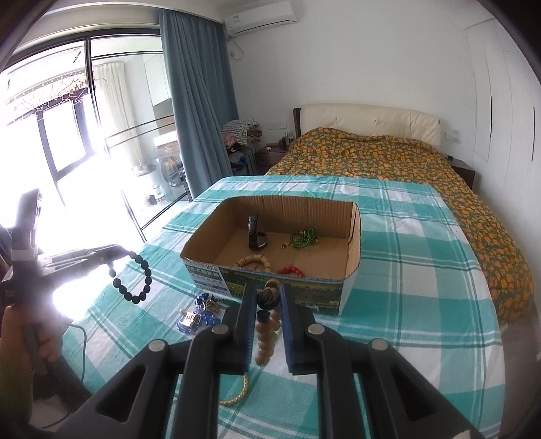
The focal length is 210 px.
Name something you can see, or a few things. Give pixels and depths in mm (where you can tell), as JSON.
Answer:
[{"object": "gold bangle", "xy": [236, 391]}, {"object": "box", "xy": [354, 236]}, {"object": "teal checked cloth", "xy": [422, 270], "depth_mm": 315}, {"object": "tan wooden bead bracelet", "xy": [265, 340]}]

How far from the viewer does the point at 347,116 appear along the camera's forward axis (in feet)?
6.109

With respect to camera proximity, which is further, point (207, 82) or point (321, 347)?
point (207, 82)

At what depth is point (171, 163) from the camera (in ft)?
7.583

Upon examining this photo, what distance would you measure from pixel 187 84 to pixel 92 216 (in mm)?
2105

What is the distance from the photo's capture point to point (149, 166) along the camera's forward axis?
8.393 feet

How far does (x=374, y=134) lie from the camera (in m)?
1.824

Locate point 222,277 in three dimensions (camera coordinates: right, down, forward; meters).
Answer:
(-0.071, 0.071, 0.325)

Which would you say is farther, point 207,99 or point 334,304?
point 207,99

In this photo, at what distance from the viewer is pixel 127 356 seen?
0.849 feet

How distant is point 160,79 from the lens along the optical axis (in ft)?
6.333

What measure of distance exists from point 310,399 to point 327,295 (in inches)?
5.73

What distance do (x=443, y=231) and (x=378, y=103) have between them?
214.8 centimetres

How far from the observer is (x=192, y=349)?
62 mm

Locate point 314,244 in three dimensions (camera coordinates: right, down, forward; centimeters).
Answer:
(10.1, 2.4, 42.9)

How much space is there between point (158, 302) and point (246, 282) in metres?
0.206

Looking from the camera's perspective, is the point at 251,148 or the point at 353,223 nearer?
the point at 353,223

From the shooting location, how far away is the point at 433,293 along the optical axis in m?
0.269
